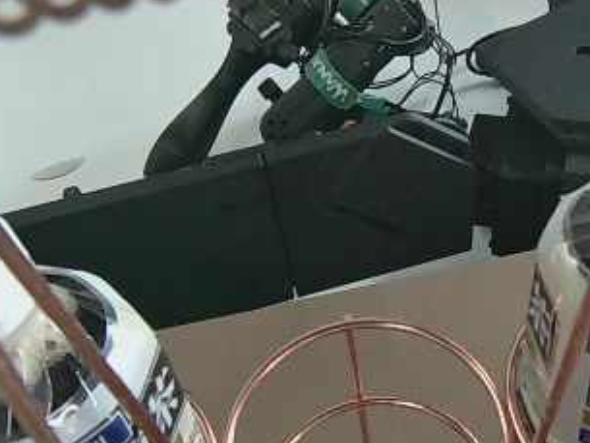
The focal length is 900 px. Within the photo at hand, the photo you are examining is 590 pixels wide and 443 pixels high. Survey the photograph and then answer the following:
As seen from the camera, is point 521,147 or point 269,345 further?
point 521,147

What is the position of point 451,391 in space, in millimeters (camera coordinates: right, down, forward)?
(70, 76, 396)

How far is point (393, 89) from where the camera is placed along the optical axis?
2.025ft

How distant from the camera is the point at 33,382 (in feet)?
0.683

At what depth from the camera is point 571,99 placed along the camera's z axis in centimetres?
45.6

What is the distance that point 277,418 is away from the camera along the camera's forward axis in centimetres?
40.2

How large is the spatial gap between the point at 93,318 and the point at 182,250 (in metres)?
0.237

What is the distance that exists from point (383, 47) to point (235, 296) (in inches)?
6.72

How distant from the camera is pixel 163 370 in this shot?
0.776ft

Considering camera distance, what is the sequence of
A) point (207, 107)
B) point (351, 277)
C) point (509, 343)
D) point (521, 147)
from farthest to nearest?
point (207, 107) > point (351, 277) > point (521, 147) > point (509, 343)

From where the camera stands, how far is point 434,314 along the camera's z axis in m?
0.417

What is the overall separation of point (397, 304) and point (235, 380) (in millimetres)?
83

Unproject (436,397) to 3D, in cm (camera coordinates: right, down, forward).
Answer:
(6.3, 7.8, 39.5)

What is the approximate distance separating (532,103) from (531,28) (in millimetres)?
62

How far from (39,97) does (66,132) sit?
46 mm

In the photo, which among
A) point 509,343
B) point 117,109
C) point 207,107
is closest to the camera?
point 509,343

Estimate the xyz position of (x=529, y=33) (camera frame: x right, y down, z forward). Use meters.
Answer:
(0.131, -0.105, 0.496)

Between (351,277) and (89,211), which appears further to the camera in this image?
(351,277)

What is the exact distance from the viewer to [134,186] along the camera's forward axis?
429mm

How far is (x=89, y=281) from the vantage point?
23.9 cm

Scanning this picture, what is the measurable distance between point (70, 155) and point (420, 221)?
0.292 meters

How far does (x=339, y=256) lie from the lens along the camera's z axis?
492 millimetres
